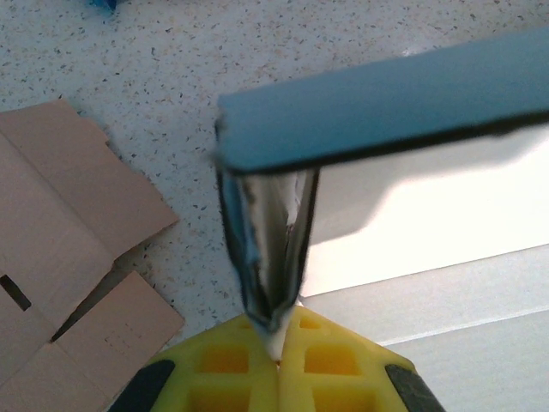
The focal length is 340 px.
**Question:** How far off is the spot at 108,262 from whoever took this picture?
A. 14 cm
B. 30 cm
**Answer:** A

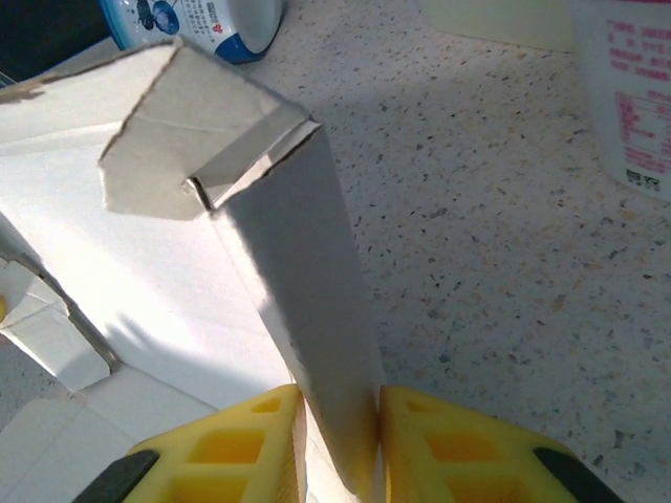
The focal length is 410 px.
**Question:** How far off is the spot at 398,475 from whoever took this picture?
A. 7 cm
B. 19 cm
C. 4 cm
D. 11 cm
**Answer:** A

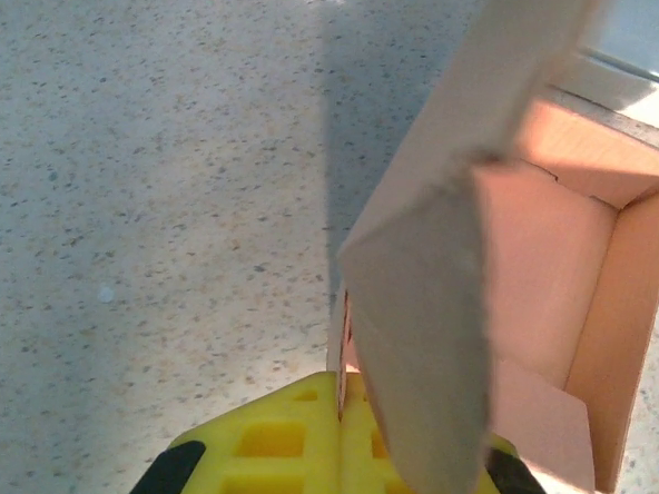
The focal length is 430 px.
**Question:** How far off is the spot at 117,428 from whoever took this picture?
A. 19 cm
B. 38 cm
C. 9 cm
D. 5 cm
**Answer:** A

